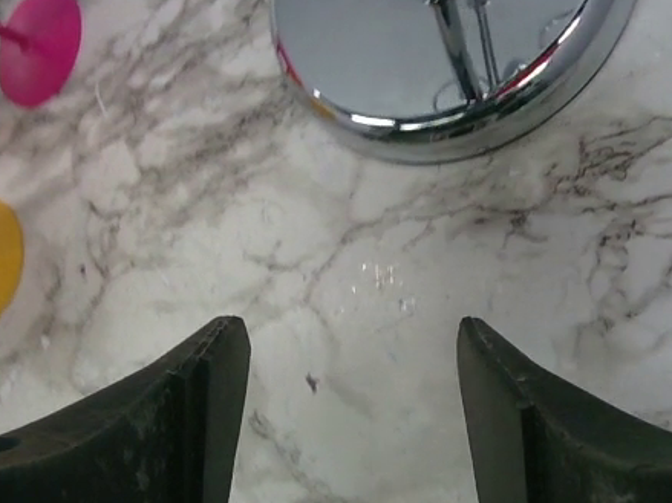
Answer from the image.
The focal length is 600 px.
Check: the surface at (346, 81) nearer than 10cm to camera?
No
What's the camera's distance to the surface at (132, 35)?
33cm
Distance of the surface at (602, 291) from the lens?
20cm
Tell me the distance from the viewpoint to the surface at (489, 337).
13cm
